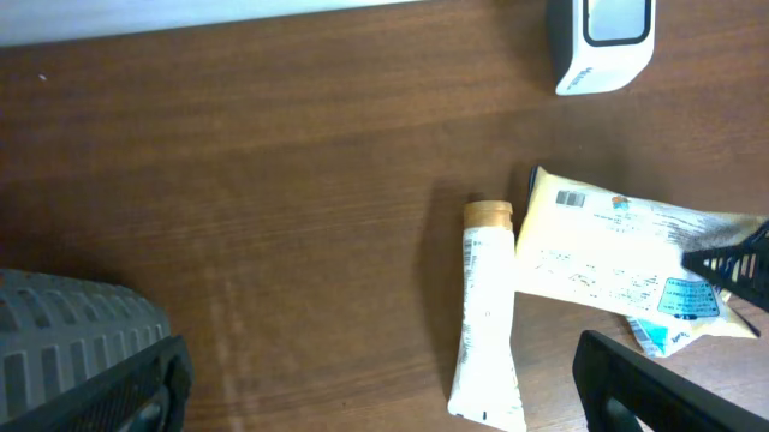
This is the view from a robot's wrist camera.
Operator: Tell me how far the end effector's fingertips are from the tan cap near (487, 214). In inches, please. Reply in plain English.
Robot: The Euclidean distance from the gripper fingertips to the tan cap near (487, 214) is 11.7 inches.
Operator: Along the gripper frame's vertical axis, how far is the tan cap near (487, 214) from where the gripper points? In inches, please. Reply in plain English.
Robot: The gripper's vertical error to the tan cap near (487, 214), expressed in its own frame, is 3.5 inches down.
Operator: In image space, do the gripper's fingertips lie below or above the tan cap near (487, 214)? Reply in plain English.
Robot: In the photo, the gripper's fingertips are below the tan cap near (487, 214).
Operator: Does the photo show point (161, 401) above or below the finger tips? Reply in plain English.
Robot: Point (161, 401) appears below the finger tips in the photo.
